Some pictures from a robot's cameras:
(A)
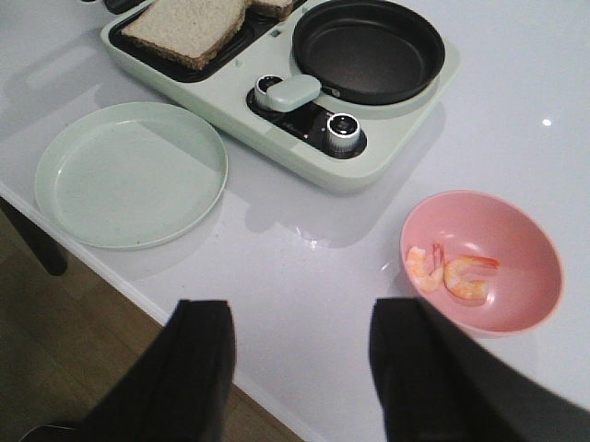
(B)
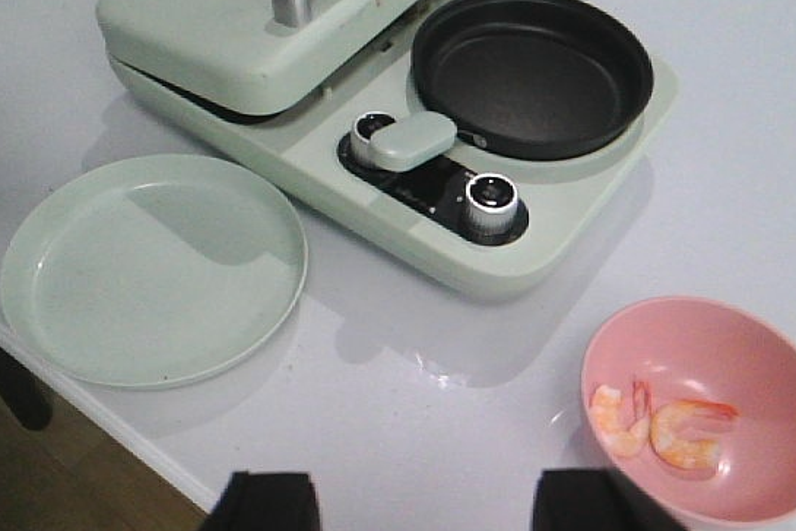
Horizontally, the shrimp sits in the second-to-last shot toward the right.
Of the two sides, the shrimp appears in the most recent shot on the right.
